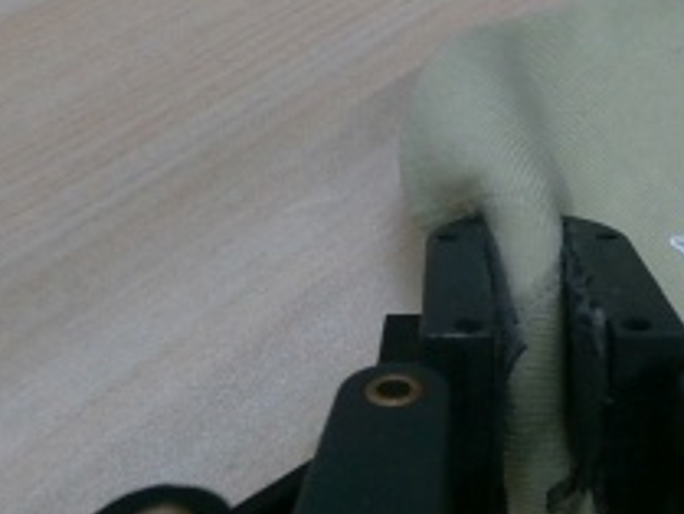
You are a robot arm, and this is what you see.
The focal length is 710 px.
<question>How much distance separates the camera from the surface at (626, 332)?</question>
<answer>Estimated at 0.069 metres.</answer>
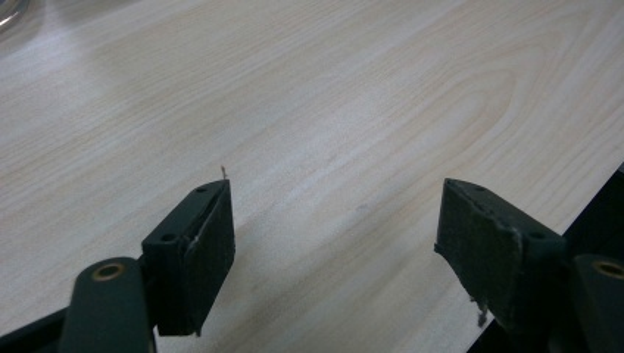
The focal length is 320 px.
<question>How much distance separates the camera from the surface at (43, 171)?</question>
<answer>Estimated at 0.119 metres.</answer>
